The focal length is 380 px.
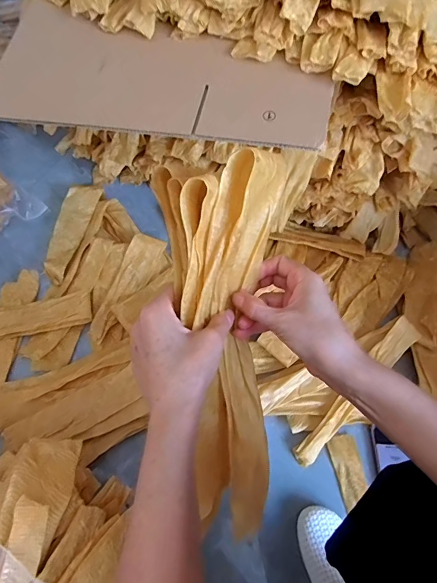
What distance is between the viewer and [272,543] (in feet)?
2.157

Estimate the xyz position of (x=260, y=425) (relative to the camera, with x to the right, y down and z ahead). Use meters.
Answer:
(0.044, 0.138, 0.392)

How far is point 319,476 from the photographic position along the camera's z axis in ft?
2.385

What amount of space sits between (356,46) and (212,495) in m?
0.673

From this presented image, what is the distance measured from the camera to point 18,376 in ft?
2.616

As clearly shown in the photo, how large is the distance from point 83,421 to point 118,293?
0.301m

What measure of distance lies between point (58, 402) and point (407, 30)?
881 mm

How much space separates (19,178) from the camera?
1166mm

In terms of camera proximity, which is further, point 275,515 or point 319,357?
point 275,515

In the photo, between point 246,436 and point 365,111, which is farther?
point 365,111

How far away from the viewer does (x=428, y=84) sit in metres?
0.619

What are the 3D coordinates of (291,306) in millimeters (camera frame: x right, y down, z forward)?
(64, 13, 330)

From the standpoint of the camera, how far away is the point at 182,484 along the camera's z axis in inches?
9.99

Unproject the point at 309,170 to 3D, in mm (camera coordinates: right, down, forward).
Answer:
(194, -259, 811)

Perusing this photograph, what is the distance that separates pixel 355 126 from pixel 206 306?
2.211ft

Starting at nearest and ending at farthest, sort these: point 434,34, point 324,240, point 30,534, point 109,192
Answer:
1. point 30,534
2. point 434,34
3. point 324,240
4. point 109,192

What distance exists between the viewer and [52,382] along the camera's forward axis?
2.518 feet

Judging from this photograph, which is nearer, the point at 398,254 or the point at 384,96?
the point at 384,96

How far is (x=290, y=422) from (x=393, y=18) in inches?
28.29

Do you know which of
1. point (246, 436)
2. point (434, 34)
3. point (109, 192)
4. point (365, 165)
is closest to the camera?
point (246, 436)

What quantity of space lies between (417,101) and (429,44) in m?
0.088

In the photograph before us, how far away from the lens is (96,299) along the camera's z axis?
2.939ft

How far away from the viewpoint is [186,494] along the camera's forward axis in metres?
0.253
